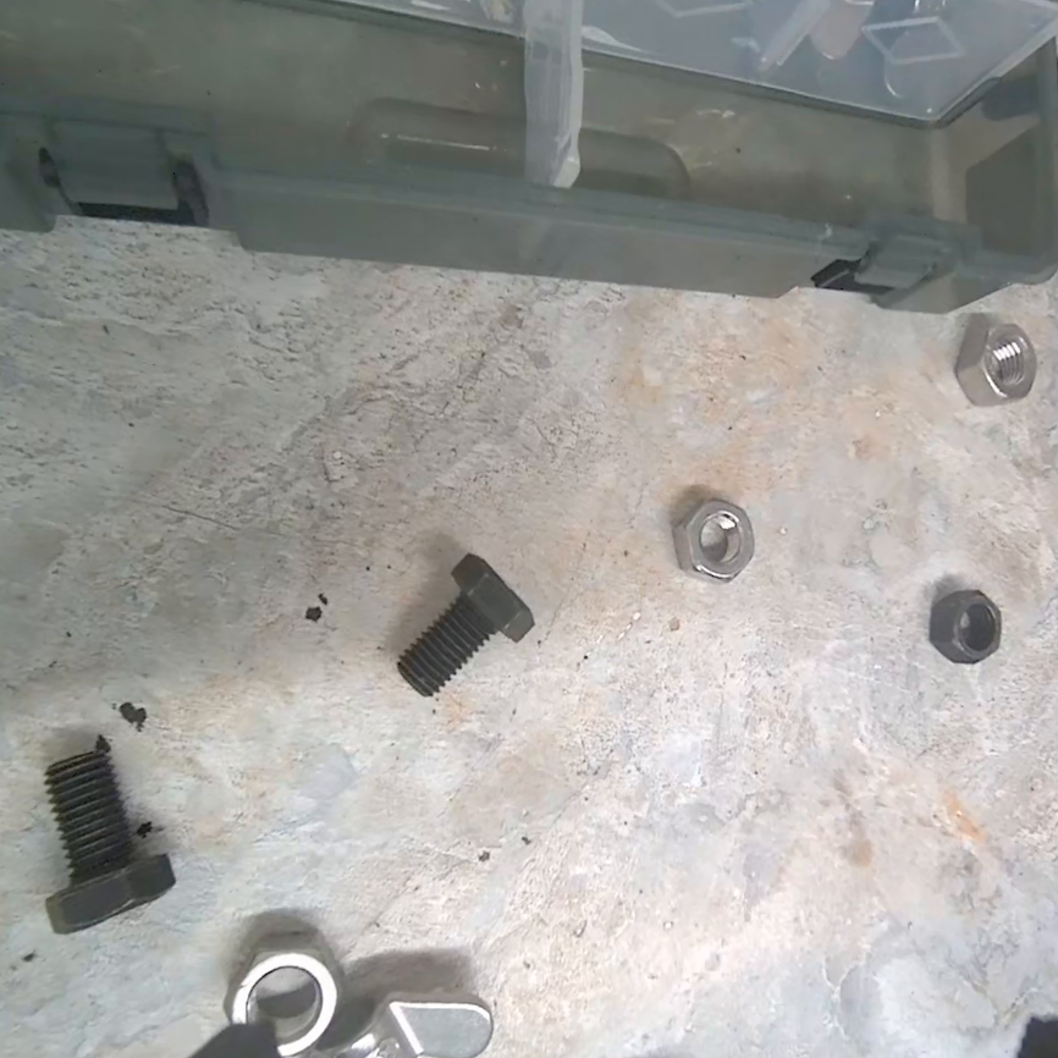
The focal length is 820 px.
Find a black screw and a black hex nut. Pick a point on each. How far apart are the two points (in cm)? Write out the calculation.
Black screw: at (488, 610), depth ≈ 20.7 cm
Black hex nut: at (969, 624), depth ≈ 28.5 cm
Gap across the image ≈ 15.2 cm
Depth gap = 28.5 − 20.7 = 7.8 cm
Straight-line distance = √(gap across the image² + depth gap²) = √(15.2² + 7.8²) = 17.1 cm
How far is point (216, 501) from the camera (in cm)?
20.4
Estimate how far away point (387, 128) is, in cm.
21.9
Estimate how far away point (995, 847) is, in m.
0.288
